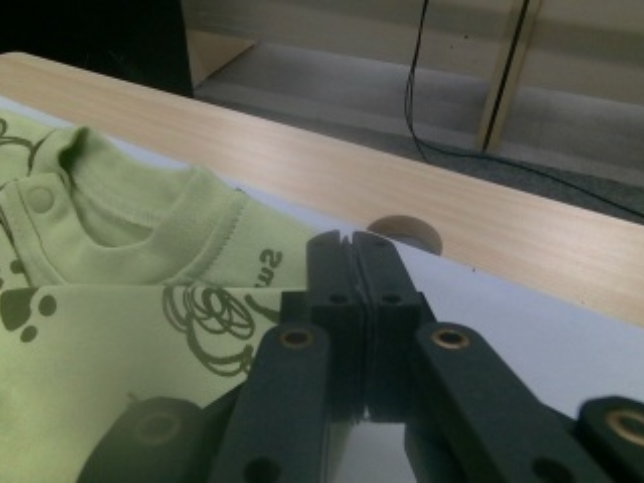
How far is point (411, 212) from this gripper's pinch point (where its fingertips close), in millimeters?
194

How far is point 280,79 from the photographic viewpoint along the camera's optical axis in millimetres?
1753

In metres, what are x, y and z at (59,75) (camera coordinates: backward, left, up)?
(-0.462, 0.286, 0.181)

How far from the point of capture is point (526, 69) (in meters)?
1.181

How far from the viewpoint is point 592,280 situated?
25.2cm

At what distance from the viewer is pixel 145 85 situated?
1.238m

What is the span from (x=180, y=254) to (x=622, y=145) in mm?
1546

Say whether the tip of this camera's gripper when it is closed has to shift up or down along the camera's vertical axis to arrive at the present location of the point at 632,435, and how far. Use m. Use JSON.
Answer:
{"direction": "down", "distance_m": 0.018}

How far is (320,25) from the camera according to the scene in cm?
132.6

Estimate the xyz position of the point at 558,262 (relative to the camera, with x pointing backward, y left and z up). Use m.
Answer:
(-0.262, -0.139, -0.012)

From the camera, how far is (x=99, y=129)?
1.256 feet

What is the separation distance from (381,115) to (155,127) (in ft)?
4.123

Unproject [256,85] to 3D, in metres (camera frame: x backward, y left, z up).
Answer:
(-1.732, 0.262, 0.623)

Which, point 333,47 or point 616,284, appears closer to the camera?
point 616,284

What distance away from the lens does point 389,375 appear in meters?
0.078

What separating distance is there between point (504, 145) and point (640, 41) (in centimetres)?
43.1

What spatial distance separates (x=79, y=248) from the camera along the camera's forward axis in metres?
0.172

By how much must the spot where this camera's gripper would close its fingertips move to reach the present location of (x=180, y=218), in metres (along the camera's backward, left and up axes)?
(-0.049, 0.058, 0.015)

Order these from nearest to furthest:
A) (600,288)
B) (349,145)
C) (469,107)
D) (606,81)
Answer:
(600,288) → (349,145) → (606,81) → (469,107)

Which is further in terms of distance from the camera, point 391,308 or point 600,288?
point 600,288

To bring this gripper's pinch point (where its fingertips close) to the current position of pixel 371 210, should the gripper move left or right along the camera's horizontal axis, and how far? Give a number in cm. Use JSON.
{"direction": "right", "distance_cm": 2.8}

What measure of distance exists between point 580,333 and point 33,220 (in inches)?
9.65

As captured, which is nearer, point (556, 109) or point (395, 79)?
point (556, 109)

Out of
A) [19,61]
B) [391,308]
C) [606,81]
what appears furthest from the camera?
[606,81]

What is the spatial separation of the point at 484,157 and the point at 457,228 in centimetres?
121.0

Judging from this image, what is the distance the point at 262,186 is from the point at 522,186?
3.837ft

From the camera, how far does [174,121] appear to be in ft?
1.273
